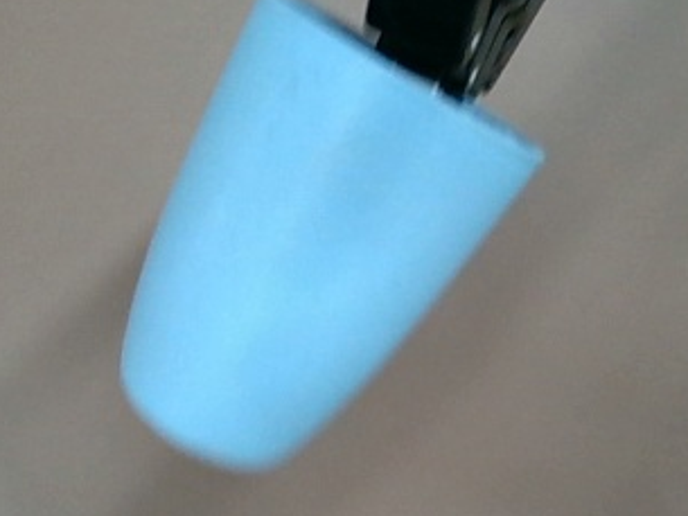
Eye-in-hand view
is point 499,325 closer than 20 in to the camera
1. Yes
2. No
2
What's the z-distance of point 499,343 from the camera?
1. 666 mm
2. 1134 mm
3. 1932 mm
1
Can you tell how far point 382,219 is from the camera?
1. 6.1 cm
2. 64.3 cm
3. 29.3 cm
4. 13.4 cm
3
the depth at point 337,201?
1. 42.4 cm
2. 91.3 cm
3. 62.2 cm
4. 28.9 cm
4
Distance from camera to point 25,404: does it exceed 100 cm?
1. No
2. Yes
1
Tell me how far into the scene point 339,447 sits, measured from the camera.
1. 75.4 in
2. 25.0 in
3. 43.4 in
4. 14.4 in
2
